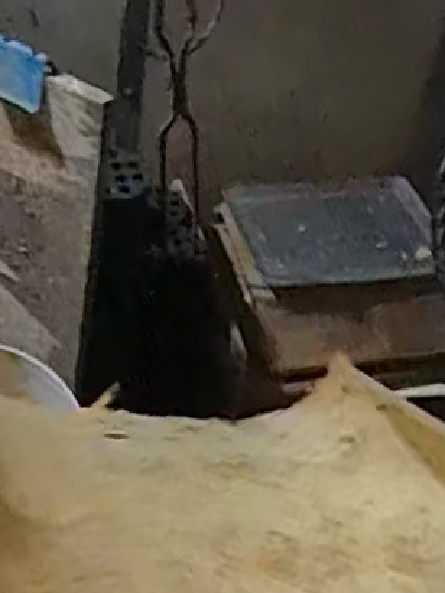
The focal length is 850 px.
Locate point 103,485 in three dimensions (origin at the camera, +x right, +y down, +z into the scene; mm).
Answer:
(-87, 137, 623)

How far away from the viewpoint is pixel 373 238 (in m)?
1.320

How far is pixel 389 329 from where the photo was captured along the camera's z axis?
1221 mm

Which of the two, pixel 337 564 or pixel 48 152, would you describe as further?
pixel 48 152

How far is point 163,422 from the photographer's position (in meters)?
0.751

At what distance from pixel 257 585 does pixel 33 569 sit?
17.3 centimetres

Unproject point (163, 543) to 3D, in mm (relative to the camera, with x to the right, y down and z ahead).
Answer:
(-40, 167, 582)

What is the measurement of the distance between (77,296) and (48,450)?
0.347 metres

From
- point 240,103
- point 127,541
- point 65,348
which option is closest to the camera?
point 127,541

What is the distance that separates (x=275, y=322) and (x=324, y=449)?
1.835 feet

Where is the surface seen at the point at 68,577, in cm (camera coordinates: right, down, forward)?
(-8.6, 15.6, 47.7)

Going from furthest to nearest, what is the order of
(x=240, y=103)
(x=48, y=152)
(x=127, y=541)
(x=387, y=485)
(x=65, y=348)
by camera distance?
(x=240, y=103) > (x=65, y=348) > (x=48, y=152) > (x=387, y=485) > (x=127, y=541)

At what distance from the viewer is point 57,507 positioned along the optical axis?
550mm

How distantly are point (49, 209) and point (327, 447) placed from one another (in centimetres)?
39.7

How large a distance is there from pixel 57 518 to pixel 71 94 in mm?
422

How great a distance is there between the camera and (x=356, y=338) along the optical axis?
48.39 inches

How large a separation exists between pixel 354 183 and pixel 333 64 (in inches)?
10.89

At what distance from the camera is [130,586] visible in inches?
20.24

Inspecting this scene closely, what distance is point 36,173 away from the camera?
2.845 ft

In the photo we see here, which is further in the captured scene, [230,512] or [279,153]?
[279,153]

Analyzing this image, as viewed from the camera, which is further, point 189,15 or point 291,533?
point 189,15

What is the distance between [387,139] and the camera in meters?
1.749

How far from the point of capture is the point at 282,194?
52.83 inches
